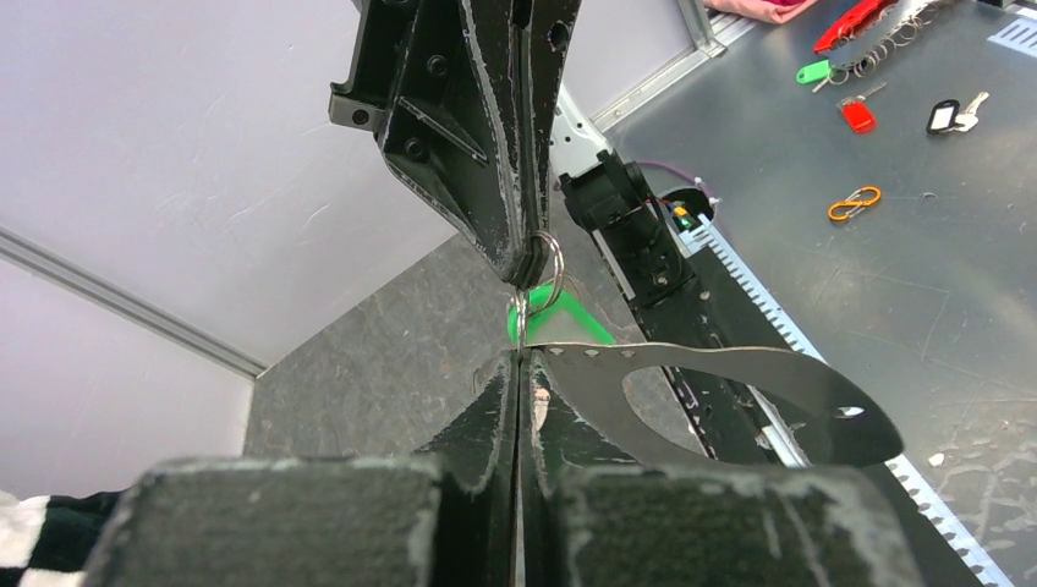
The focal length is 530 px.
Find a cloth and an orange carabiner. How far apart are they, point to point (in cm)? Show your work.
Cloth: pixel (51, 525), depth ≈ 48.5 cm
Orange carabiner: pixel (851, 202), depth ≈ 53.8 cm
Gap across the image ≈ 83.2 cm
Depth gap = 53.8 − 48.5 = 5.3 cm
Total distance = √(gap across the image² + depth gap²) = √(83.2² + 5.3²) = 83.4 cm
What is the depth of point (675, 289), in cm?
59.8
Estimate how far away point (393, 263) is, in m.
0.978
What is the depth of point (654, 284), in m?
0.609
